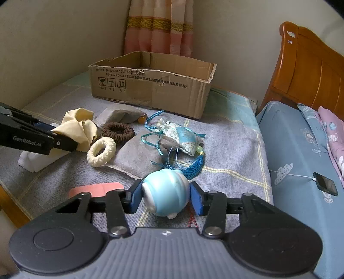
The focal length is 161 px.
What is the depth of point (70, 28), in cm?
34.3
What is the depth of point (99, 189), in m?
0.17
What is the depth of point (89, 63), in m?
0.52
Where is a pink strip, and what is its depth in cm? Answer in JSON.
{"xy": [94, 189], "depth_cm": 16.7}
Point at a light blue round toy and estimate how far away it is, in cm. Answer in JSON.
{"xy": [165, 191], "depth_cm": 12.1}
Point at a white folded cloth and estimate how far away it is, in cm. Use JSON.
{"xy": [32, 162], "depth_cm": 15.4}
